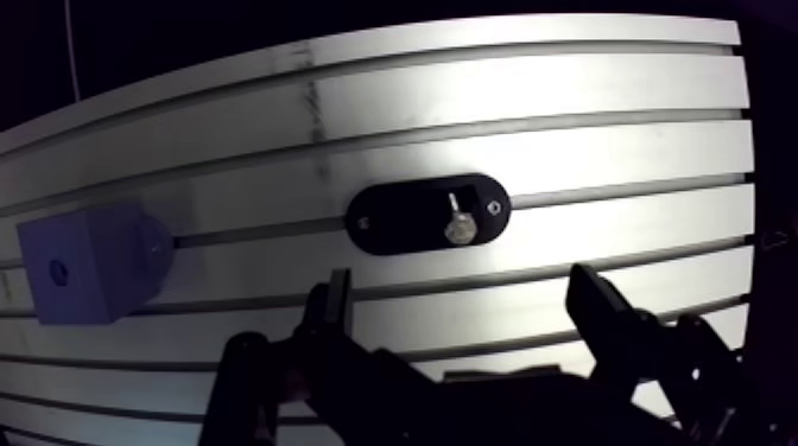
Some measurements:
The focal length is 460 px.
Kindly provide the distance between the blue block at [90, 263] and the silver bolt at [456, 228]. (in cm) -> ~22.3cm
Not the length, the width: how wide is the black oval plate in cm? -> ~4.4cm
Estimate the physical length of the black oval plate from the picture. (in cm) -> ~10.6cm
